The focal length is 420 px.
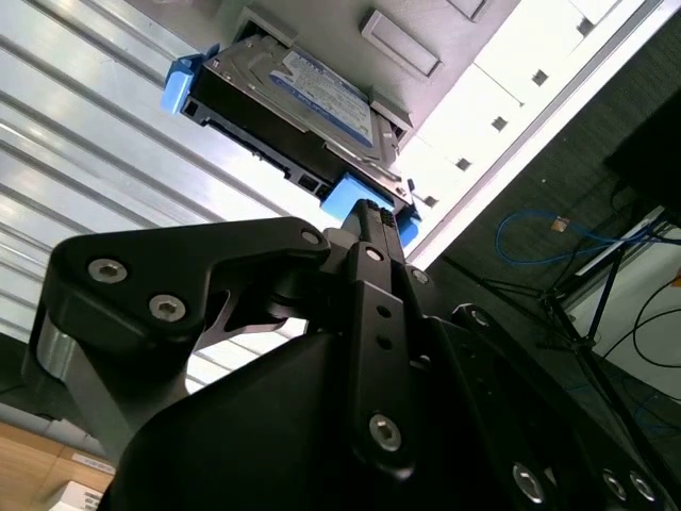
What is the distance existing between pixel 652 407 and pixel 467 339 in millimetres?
2007

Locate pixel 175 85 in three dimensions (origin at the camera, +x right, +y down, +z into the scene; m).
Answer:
(-0.059, -0.060, 0.150)

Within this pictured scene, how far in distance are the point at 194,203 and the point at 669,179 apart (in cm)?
112.9

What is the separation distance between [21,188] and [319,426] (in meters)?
0.40

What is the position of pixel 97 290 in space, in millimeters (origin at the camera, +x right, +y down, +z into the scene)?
(-40, 6, 69)

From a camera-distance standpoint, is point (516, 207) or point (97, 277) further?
point (516, 207)

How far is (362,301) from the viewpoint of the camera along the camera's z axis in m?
0.09

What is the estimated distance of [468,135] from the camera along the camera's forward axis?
1.057 feet

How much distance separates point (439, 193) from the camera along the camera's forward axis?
1.142 ft

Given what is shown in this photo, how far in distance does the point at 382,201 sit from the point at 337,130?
4.1cm

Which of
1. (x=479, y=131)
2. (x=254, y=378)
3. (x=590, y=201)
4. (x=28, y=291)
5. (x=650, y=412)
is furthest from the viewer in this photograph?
(x=650, y=412)

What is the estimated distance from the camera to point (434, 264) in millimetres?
1362

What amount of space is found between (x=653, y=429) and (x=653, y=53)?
1.46 meters

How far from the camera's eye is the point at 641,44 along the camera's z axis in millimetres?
284

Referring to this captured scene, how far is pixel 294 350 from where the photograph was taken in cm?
8.2

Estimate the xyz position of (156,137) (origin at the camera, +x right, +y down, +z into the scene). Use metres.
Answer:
(-0.143, -0.091, 0.329)

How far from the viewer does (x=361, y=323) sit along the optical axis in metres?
0.09

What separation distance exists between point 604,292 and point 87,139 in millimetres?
1206

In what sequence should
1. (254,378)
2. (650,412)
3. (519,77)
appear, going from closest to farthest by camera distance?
(254,378) < (519,77) < (650,412)

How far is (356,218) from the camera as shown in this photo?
0.15 meters

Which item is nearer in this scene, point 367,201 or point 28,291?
point 367,201

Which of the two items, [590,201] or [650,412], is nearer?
[590,201]

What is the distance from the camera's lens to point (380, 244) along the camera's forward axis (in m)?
0.14
